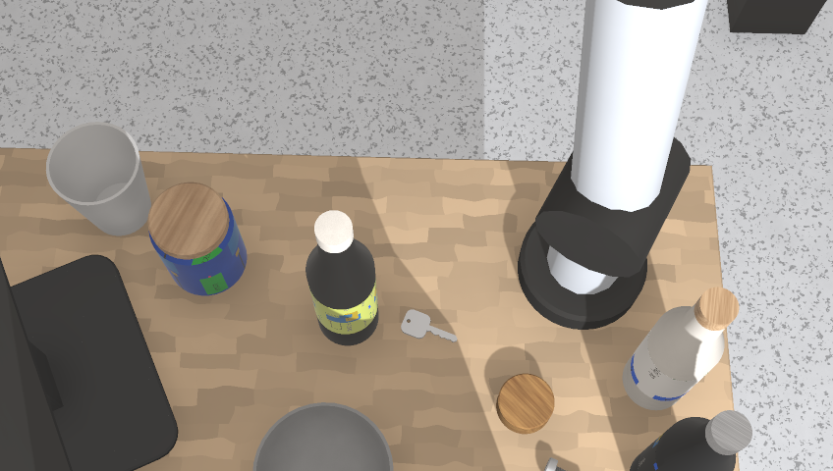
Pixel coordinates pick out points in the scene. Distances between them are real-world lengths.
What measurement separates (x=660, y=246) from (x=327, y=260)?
0.386 metres

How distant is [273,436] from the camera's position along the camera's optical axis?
953 millimetres

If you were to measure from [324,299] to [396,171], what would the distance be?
9.31 inches

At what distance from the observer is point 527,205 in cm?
108.4

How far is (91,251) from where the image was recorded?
3.481 ft

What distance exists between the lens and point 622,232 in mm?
825

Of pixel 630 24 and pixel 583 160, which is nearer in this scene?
pixel 630 24

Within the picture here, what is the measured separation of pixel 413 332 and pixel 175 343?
23.2 cm

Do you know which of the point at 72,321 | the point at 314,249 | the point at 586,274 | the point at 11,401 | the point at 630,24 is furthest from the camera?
the point at 72,321

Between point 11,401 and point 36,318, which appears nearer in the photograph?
point 11,401

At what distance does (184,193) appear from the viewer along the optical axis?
0.962 metres

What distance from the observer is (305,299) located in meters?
1.044

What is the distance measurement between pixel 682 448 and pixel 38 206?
0.677 m

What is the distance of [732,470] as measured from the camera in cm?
84.3

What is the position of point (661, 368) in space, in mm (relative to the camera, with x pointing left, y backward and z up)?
(-209, -896, -113)

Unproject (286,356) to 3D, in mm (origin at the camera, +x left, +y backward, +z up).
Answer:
(127, -1022, -118)

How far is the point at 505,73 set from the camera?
2159mm
